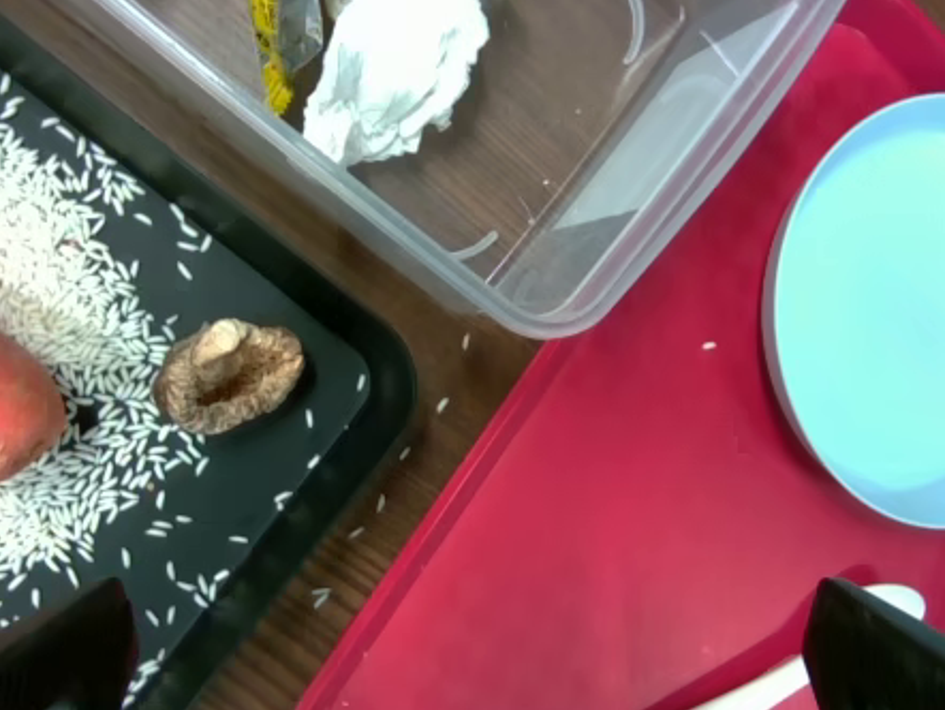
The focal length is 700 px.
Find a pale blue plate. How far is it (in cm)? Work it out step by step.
Pixel: (941, 296)
Endpoints: (942, 95), (942, 527)
Size in pixels = 527 - 95 = 432 px
Actual size ≈ 18.8 cm
Distance from the camera = focal length · actual size / size in pixels = 700 · 18.8 / 432 = 30.5 cm
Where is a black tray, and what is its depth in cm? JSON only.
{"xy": [253, 281], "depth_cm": 24.1}
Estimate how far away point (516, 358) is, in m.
0.269
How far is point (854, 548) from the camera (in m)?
0.307
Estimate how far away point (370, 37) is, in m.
0.221
